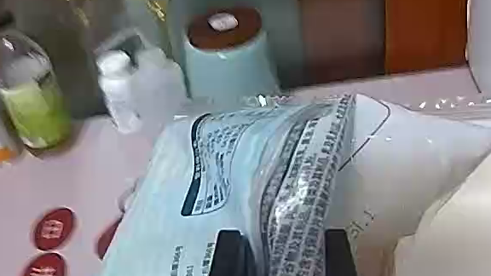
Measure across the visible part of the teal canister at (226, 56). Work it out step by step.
Physical span ≈ 9.6 cm
Edge pixels: (185, 67), (268, 47)
Span in the image = √((268 − 185)² + (67 − 47)²) = 85 px
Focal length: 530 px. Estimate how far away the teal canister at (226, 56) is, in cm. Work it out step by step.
Depth = focal length × physical span / span in the image = 530 × 9.6 / 85 = 59.9 cm
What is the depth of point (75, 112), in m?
0.722
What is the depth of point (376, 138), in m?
0.142
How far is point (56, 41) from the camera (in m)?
0.674
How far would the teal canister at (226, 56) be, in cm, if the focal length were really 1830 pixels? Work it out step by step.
Depth = focal length × physical span / span in the image = 1830 × 9.6 / 85 = 206.7 cm
